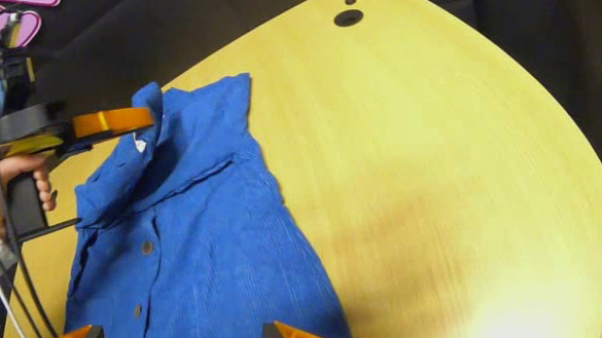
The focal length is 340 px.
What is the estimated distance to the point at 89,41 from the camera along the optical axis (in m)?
0.485

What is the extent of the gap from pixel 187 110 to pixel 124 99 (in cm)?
22.2

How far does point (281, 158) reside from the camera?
1.392 feet

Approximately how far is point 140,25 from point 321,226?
19.90 inches

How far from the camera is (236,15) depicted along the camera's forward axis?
57.9cm

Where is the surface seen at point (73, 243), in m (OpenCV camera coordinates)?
(-0.444, 0.173, 0.526)

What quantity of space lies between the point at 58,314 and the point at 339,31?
0.770 metres

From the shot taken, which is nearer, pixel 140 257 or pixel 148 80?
pixel 140 257

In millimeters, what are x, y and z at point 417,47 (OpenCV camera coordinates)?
(184, -189, 428)

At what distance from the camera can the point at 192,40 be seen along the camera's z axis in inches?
23.34

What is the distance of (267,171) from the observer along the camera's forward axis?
409mm

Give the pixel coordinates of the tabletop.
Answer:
(457, 175)

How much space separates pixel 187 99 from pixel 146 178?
0.635ft

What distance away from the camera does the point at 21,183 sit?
0.236 meters

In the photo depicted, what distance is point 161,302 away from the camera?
34.1 centimetres

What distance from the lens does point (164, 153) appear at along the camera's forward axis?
52.1 centimetres

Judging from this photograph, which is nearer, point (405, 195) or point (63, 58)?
point (405, 195)

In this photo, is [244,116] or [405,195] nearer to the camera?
[405,195]
